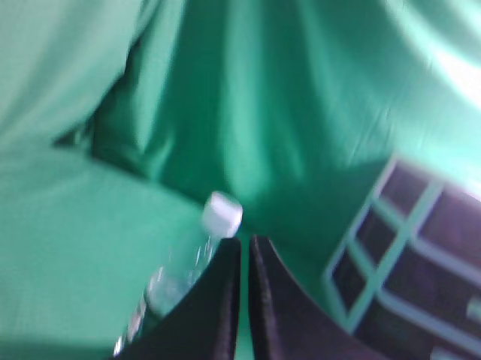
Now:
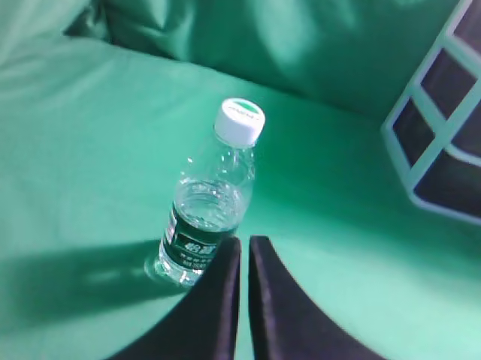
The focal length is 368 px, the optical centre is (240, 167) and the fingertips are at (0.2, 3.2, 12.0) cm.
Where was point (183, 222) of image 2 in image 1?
[152, 312]
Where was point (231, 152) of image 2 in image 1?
[207, 243]
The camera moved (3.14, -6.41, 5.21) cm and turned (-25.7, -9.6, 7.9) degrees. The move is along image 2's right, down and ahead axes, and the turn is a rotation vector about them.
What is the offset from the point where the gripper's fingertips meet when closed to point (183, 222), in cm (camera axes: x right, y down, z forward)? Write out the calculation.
Match in image 1: (152, 312)
Lens distortion: small
With the camera's turn undone = (152, 312) rotated by (25.7, 9.6, -7.9) degrees = (228, 144)
Parallax in y = 144 - 222 = -78 px
Pixels from centre = 144 - 167 = -23 px
Depth = (focal length * move down - pixels from centre * move ahead) / parallax = (368 * (-6.41) - (-23) * 5.21) / (-78) = (-2358.88 - (-119.83)) / (-78) = -2239.05 / (-78) = 28.7 cm
Right of the camera = (x - centre x) * depth / focal length = (183 - 240) * 28.7 / 368 = -4.4 cm
Down from the camera = (y - centre y) * depth / focal length = (222 - 167) * 28.7 / 368 = 4.3 cm
From the fingertips = (right, down, depth) - fingertips = (-4.4, 4.3, 28.7) - (0.2, 3.2, 12.0) = (-4.6, 1.1, 16.7) cm
Between the fingers? no
